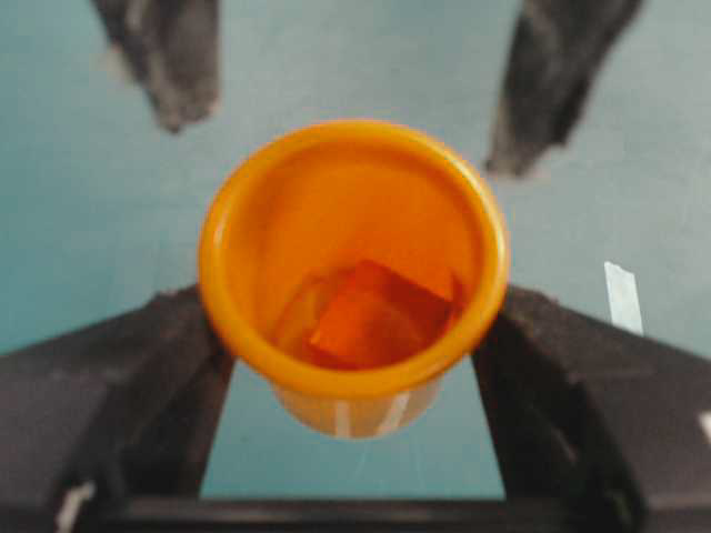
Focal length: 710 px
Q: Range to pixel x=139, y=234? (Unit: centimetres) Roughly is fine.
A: It's 28 cm away.
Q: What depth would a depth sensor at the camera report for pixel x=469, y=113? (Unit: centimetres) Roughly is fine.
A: Maybe 30 cm.
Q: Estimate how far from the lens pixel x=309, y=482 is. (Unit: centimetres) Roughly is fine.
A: 23 cm, roughly.
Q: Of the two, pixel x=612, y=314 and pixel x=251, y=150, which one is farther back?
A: That's pixel x=251, y=150.
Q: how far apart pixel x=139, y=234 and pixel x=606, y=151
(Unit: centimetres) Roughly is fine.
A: Approximately 19 cm.
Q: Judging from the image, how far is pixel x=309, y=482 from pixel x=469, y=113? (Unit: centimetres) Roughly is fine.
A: approx 17 cm
